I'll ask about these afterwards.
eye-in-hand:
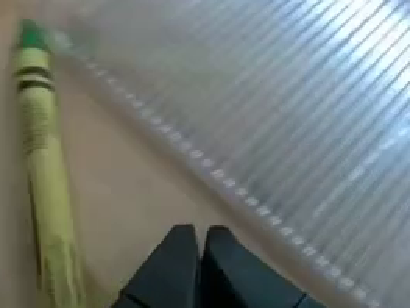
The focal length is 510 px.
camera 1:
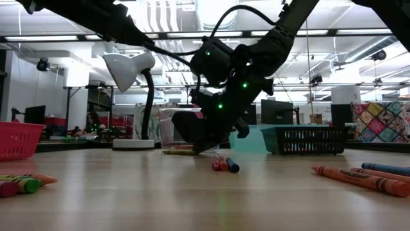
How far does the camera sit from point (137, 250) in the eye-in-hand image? approximately 10.8cm
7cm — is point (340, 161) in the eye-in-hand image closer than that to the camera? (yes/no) no
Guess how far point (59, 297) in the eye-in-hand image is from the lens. approximately 9.5cm
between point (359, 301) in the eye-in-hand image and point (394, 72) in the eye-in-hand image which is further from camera point (394, 72) in the eye-in-hand image
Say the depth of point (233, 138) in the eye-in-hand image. approximately 12.5cm
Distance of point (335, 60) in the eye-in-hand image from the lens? approximately 14.1cm
